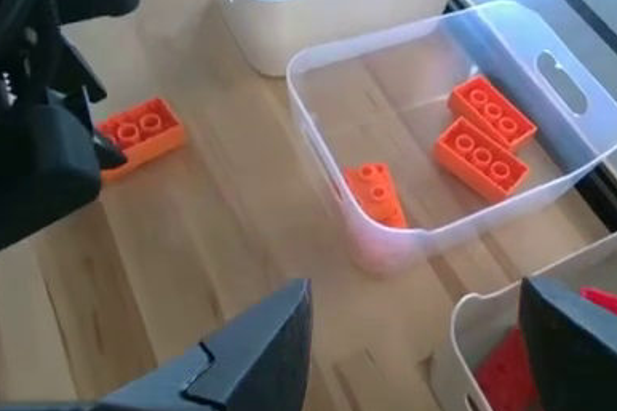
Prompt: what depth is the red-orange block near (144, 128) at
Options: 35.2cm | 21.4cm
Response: 35.2cm

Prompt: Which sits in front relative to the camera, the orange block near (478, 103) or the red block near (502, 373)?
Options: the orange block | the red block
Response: the red block

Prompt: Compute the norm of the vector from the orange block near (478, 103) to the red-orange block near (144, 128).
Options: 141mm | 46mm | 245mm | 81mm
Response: 245mm

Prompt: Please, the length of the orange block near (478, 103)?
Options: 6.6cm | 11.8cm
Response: 6.6cm

